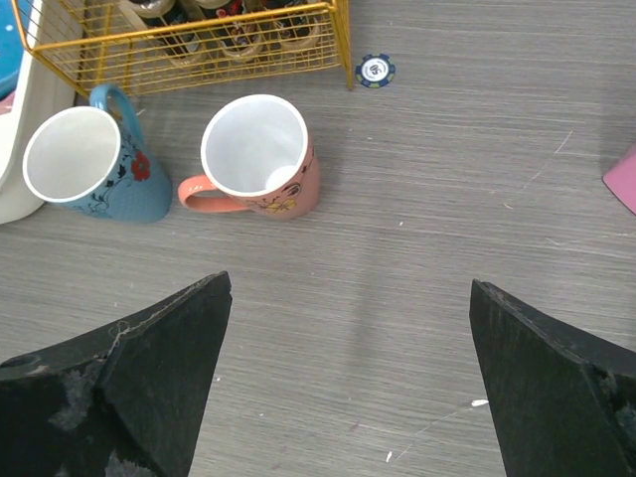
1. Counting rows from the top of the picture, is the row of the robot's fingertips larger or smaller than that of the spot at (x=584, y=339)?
The row number is smaller for the robot's fingertips.
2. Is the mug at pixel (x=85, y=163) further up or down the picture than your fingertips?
In the picture, the mug at pixel (x=85, y=163) appears further up.
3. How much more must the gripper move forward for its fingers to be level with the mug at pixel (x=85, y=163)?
About 201 millimetres along the axis.
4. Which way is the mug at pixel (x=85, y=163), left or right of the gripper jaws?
I'd say left.
